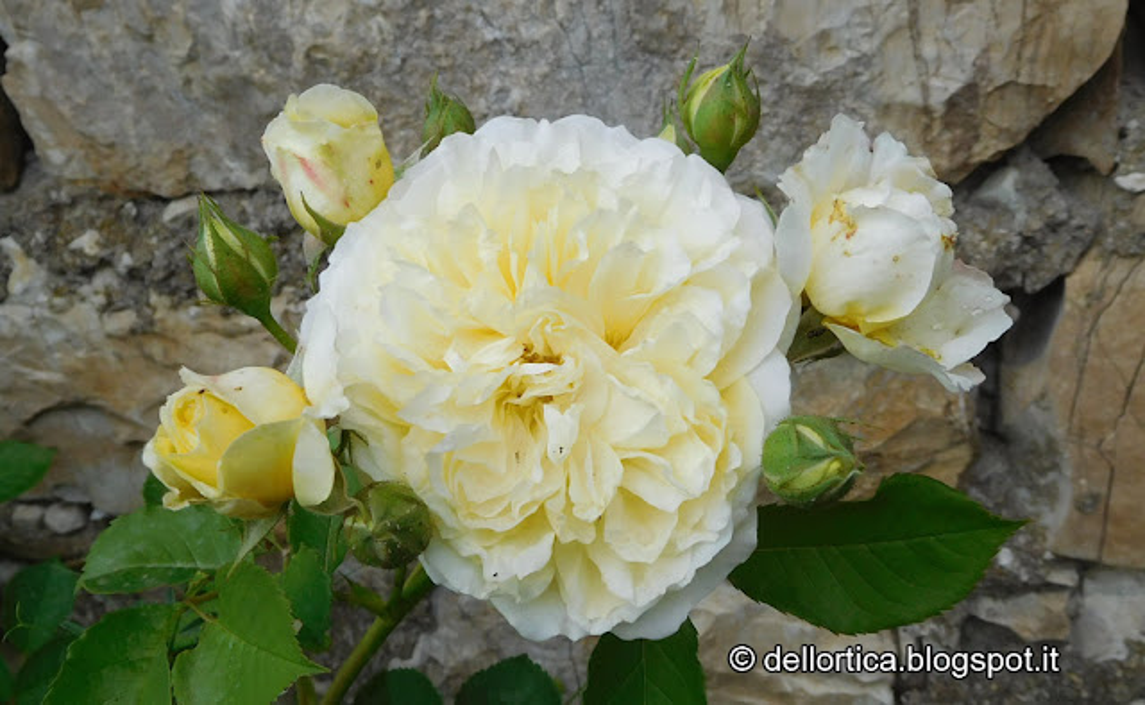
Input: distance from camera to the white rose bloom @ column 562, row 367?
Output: roughly 28.9 centimeters
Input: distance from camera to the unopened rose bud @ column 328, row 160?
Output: roughly 31.7 centimeters
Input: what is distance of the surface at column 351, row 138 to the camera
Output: roughly 32.0 centimeters
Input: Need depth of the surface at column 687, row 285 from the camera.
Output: roughly 29.3 centimeters
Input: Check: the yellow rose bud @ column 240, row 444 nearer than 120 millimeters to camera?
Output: no
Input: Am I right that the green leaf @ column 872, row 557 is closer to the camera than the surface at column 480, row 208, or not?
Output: no
